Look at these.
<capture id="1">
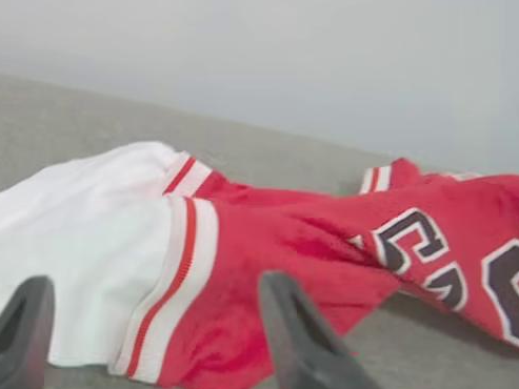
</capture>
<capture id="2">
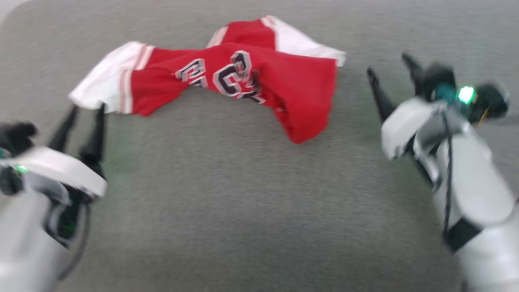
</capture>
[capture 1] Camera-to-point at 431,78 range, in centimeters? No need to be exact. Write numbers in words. Fifty-two centimetres.
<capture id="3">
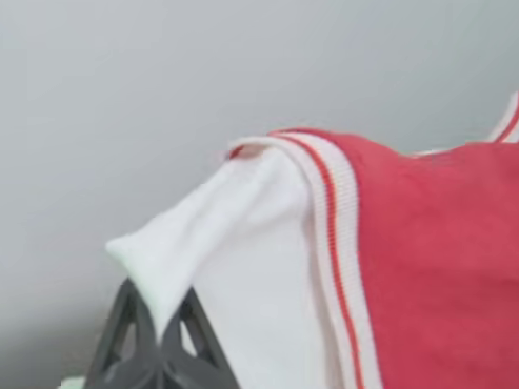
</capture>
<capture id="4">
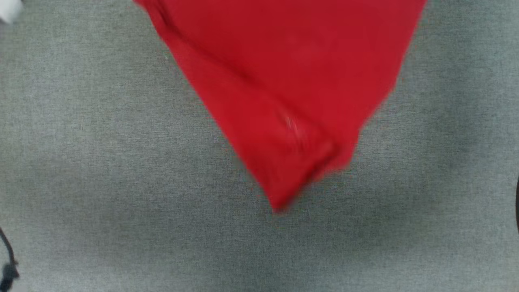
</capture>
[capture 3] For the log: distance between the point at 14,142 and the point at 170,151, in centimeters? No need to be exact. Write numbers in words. Twelve centimetres.
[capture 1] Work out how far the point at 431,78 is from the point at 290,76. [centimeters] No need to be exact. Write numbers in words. Thirteen centimetres.
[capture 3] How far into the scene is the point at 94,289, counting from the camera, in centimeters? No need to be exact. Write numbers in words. Thirty-seven centimetres.
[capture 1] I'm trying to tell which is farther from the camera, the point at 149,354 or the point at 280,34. The point at 280,34.
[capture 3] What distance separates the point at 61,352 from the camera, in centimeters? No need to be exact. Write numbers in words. Thirty-eight centimetres.
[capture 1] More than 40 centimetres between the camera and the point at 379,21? Yes.
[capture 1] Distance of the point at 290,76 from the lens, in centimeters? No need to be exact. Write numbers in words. Fifty centimetres.
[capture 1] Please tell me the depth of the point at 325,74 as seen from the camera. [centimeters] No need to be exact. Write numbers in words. Fifty-one centimetres.
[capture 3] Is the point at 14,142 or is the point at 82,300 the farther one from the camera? The point at 82,300.
